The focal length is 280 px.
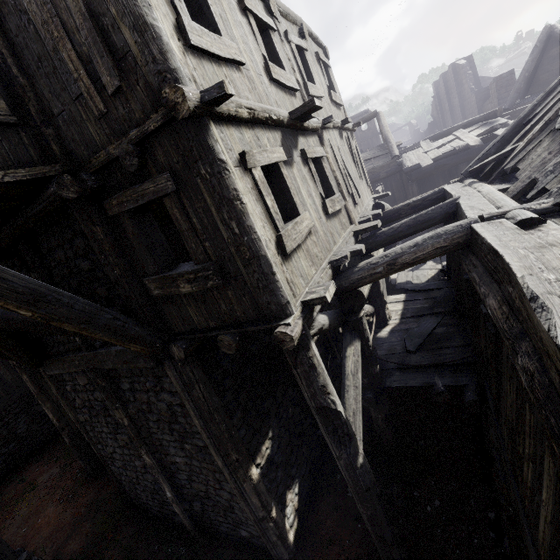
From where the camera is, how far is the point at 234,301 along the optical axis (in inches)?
152

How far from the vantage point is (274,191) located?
4.69 metres

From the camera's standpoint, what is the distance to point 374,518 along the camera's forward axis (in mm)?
4348

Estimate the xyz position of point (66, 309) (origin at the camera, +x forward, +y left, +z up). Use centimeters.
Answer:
(357, 273, -37)

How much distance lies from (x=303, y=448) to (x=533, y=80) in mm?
26083

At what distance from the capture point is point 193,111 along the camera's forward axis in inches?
114

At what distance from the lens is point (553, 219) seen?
3.52 metres

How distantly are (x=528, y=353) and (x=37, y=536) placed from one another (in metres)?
13.0

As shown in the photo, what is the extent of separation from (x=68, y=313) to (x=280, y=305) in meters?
2.72

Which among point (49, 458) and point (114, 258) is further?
point (49, 458)

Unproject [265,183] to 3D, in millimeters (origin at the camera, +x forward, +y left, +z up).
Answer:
(3895, 201, 1345)

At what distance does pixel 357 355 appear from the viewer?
525 centimetres

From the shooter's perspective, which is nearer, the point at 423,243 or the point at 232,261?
the point at 232,261

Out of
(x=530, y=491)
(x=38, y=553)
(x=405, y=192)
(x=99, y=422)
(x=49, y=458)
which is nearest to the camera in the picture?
(x=530, y=491)

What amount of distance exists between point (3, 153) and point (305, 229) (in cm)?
408

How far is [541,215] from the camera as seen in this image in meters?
3.71

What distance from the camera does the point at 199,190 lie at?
3.35 m

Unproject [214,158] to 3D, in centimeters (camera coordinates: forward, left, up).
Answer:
(314, 73, 136)

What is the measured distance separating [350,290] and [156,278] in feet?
11.1

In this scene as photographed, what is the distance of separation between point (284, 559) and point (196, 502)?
2.21 m

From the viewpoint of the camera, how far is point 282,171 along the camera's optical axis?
178 inches

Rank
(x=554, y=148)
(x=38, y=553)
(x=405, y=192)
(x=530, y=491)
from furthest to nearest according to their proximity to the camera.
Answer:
(x=405, y=192) → (x=38, y=553) → (x=554, y=148) → (x=530, y=491)

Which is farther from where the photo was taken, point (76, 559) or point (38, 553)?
point (38, 553)
